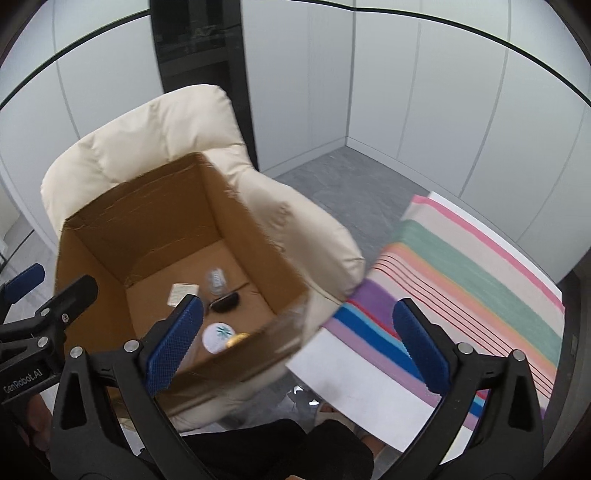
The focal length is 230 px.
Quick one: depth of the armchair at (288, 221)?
40.8 centimeters

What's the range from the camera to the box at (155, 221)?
36.4 centimeters

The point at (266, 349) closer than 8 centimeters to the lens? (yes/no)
No

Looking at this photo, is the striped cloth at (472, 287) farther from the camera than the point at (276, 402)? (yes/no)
No

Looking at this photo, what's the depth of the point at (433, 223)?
45.3 centimeters

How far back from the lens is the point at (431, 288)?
35.1 centimeters

